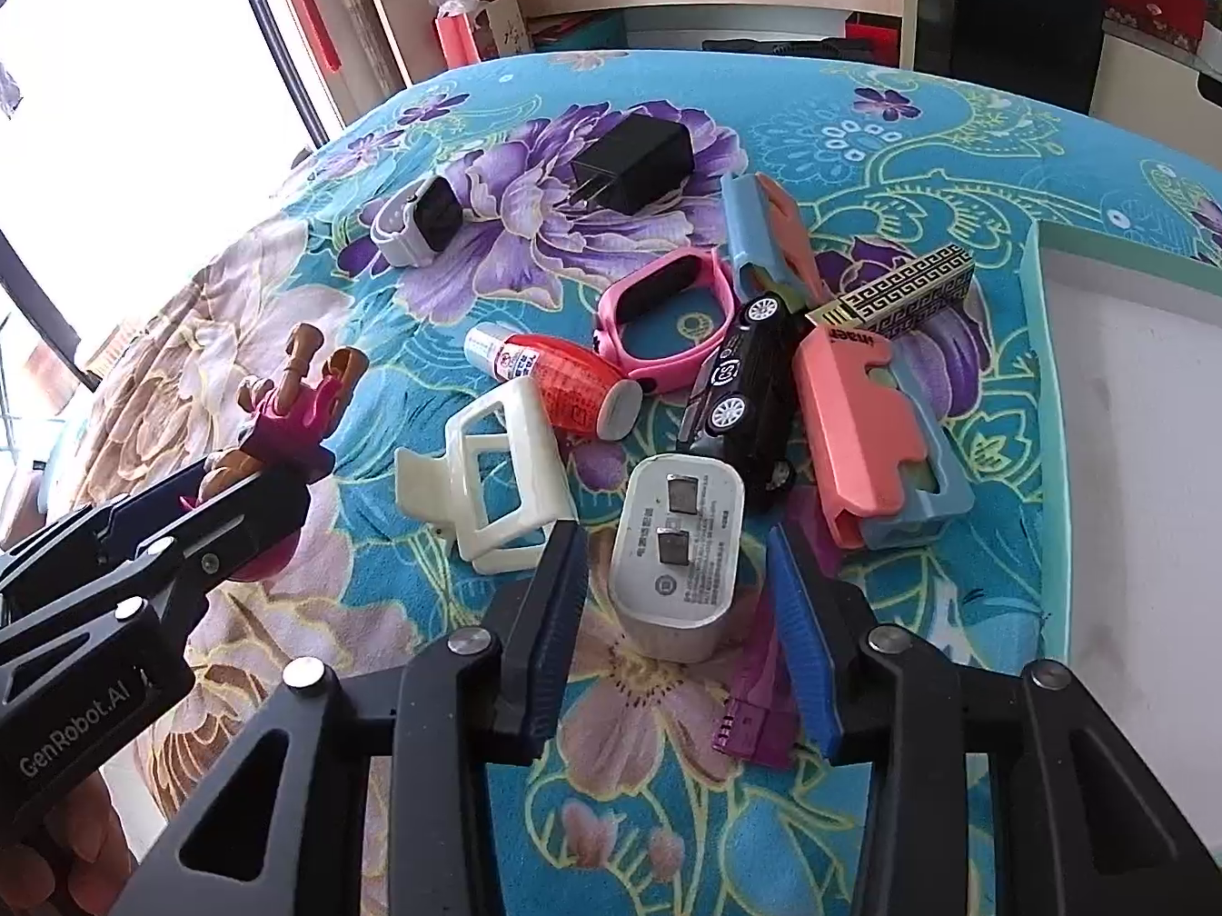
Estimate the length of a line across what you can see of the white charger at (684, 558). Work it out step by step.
Physical span: about 2.7 cm
Edge pixels: (613, 549), (737, 565)
Apparent span = sqrt((737 - 613)^2 + (565 - 549)^2) = 125 px
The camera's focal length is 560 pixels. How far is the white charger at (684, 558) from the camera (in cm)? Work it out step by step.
Depth = focal length * physical span / apparent span = 560 * 2.7 / 125 = 12.1 cm
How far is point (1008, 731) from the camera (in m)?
0.061
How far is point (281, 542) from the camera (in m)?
0.119
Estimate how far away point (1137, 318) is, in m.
0.178
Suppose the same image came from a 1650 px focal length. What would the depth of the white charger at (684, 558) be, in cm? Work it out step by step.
Depth = focal length * physical span / apparent span = 1650 * 2.7 / 125 = 35.6 cm
